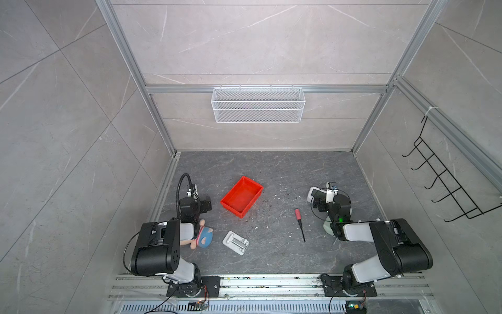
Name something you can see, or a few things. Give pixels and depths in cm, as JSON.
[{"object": "black wire hook rack", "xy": [456, 190], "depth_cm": 63.6}, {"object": "white wire mesh basket", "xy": [228, 104], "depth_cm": 92.1}]
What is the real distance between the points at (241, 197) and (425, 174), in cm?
81.3
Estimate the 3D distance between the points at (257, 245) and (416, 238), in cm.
57.4
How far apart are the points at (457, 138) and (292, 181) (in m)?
0.666
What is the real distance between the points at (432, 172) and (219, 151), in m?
1.052
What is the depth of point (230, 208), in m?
0.912
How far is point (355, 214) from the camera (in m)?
0.958
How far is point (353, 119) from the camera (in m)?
1.108
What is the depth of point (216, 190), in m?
1.049
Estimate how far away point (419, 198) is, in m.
0.808
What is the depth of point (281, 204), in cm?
98.9
